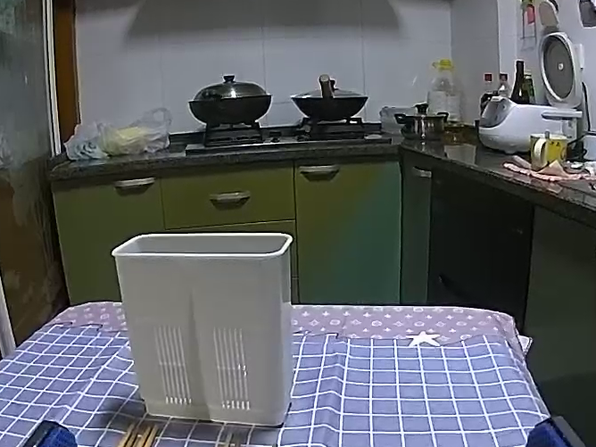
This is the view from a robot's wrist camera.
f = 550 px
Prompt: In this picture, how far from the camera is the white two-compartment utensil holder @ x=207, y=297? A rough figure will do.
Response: 44 centimeters

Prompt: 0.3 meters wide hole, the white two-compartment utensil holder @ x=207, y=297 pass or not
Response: yes

